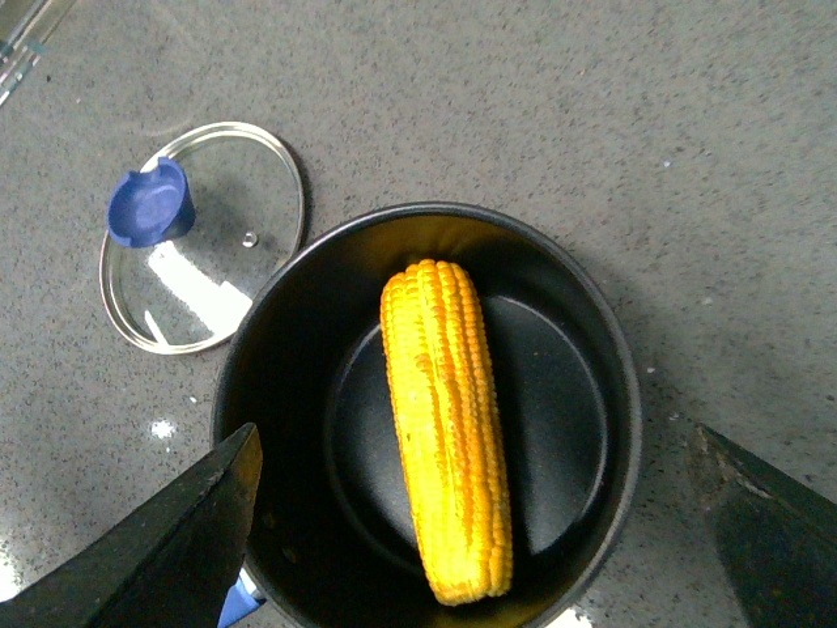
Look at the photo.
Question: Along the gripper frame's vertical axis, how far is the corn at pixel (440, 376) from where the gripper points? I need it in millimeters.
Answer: 66 down

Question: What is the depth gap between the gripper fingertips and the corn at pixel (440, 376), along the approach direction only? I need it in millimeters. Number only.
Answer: 110

